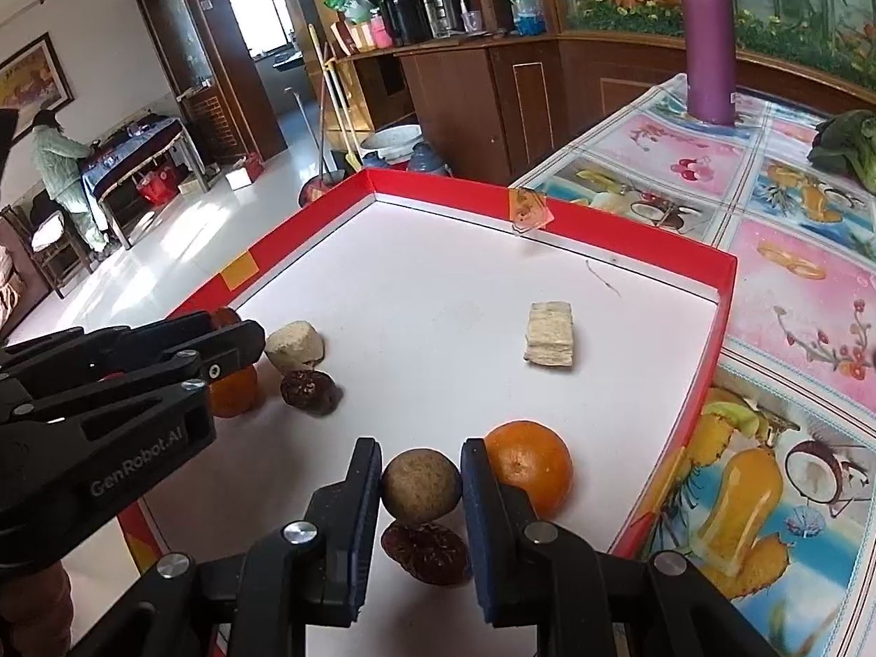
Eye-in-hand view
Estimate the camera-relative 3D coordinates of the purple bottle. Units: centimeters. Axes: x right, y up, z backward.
(30.0, 33.3, -28.9)
